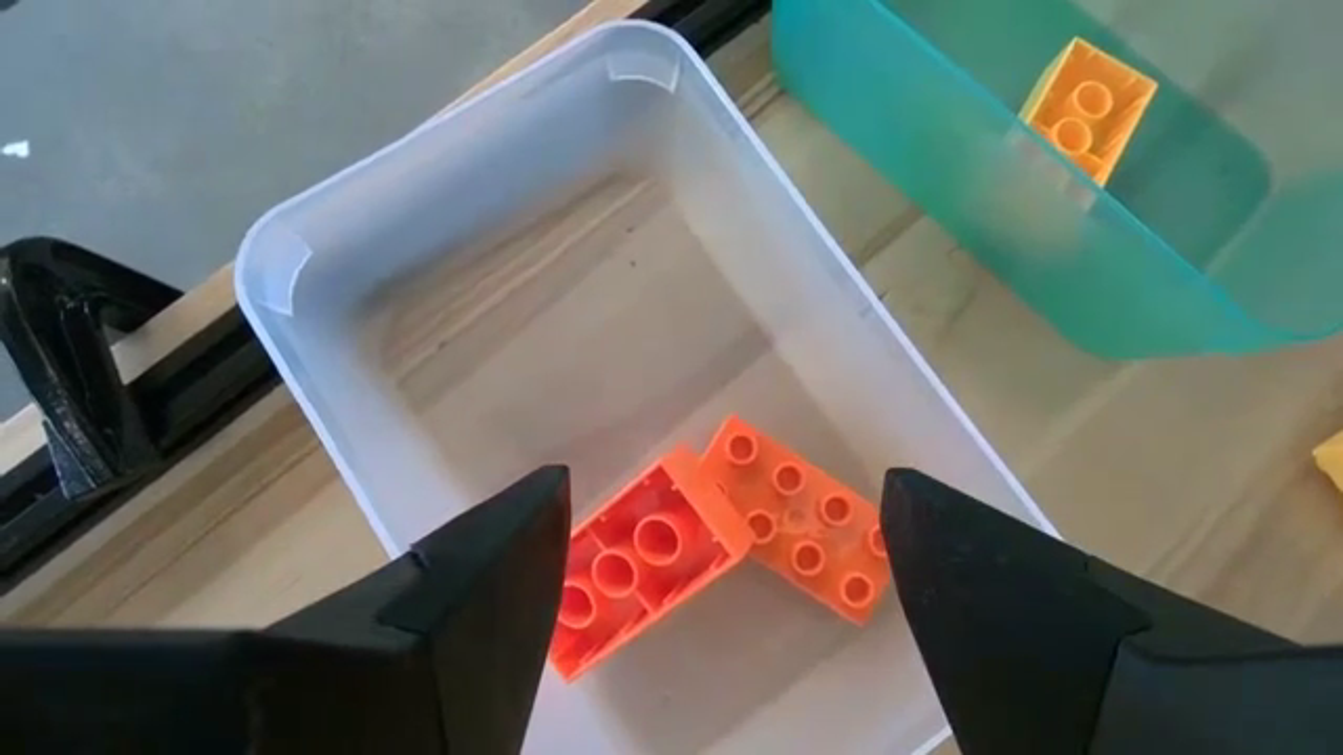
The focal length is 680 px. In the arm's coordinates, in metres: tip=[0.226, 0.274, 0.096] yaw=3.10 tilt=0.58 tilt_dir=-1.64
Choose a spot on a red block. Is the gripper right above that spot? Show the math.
Red block: at (628, 571)
Where the gripper would land: (714, 518)
Gap right in the picture ≈ -0.022 m
Gap up in the picture ≈ -0.013 m
Picture right, in the arm's axes = (cos(yaw), sin(yaw)) = (cos(3.10), sin(3.10)) = (-0.999, 0.042)
Picture up, in the arm's axes = (-sin(yaw), cos(yaw)) = (-0.042, -0.999)
Move = gap right * picture right + gap up * picture up = -0.022 * (-0.999, 0.042) + (-0.013) * (-0.042, -0.999) = (0.023, 0.012) m
Target = tip + move = (0.226, 0.274) + (0.023, 0.012) = (0.249, 0.286) m
Length of the move = sqrt(0.023^2 + 0.012^2) = 0.026 m
Lined up (within 0.02 m)? 0.026 >= 0.02, so no
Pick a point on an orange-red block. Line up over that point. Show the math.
Orange-red block: at (808, 521)
Where the gripper would land: (714, 518)
Gap right in the picture ≈ 0.028 m
Gap up in the picture ≈ 0.000 m
Picture right, in the arm's axes = (cos(yaw), sin(yaw)) = (cos(3.10), sin(3.10)) = (-0.999, 0.042)
Picture up, in the arm's axes = (-sin(yaw), cos(yaw)) = (-0.042, -0.999)
Move = gap right * picture right + gap up * picture up = 0.028 * (-0.999, 0.042) + 0.000 * (-0.042, -0.999) = (-0.028, 0.001) m
Target = tip + move = (0.226, 0.274) + (-0.028, 0.001) = (0.198, 0.275) m
Length of the move = sqrt((-0.028)^2 + 0.001^2) = 0.028 m
Already lined up (within 0.02 m)? 0.028 >= 0.02, so no
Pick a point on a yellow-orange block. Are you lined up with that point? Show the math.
Yellow-orange block: at (1088, 103)
Where the gripper would land: (714, 518)
Gap right in the picture ≈ 0.129 m
Gap up in the picture ≈ 0.137 m
Picture right, in the arm's axes = (cos(yaw), sin(yaw)) = (cos(3.10), sin(3.10)) = (-0.999, 0.042)
Picture up, in the arm's axes = (-sin(yaw), cos(yaw)) = (-0.042, -0.999)
Move = gap right * picture right + gap up * picture up = 0.129 * (-0.999, 0.042) + 0.137 * (-0.042, -0.999) = (-0.135, -0.131) m
Target = tip + move = (0.226, 0.274) + (-0.135, -0.131) = (0.091, 0.143) m
Length of the move = sqrt((-0.135)^2 + (-0.131)^2) = 0.188 m
Lined up (within 0.02 m)? 0.188 >= 0.02, so no
